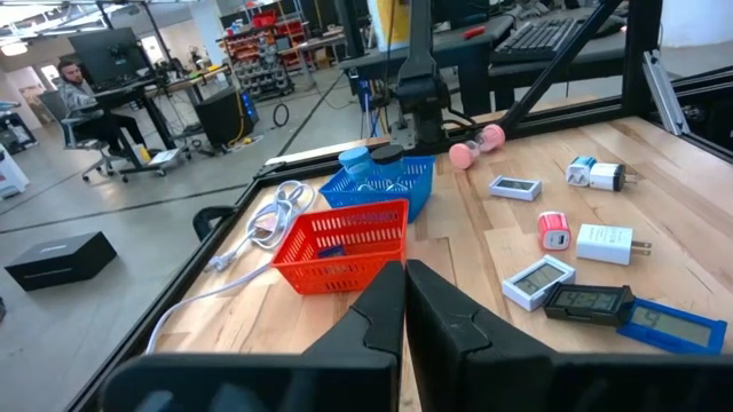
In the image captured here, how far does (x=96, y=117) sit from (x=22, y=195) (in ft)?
6.937

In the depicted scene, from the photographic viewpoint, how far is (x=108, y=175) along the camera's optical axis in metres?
4.490

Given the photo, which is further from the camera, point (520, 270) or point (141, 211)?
point (141, 211)

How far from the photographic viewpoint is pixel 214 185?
3383 mm

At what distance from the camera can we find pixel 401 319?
0.229ft

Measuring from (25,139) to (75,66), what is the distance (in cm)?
227.2

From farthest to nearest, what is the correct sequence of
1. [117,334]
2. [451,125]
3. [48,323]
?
[48,323] → [117,334] → [451,125]

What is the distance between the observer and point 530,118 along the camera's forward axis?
27.92 inches

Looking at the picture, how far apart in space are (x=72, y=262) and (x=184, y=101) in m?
2.727

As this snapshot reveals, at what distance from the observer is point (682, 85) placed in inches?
26.18

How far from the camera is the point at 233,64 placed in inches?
185.40

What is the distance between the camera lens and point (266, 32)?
4669mm

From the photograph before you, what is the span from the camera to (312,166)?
30.60 inches

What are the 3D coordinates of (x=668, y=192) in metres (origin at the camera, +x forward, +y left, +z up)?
(0.442, -0.360, 0.020)

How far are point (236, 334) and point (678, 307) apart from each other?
42.4cm

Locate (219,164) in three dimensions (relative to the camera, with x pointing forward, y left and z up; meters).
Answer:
(3.949, 1.606, 0.483)

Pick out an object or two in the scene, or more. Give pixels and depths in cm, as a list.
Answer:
- seated person (86,98): 343.0 cm

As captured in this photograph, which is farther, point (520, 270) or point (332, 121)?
point (332, 121)
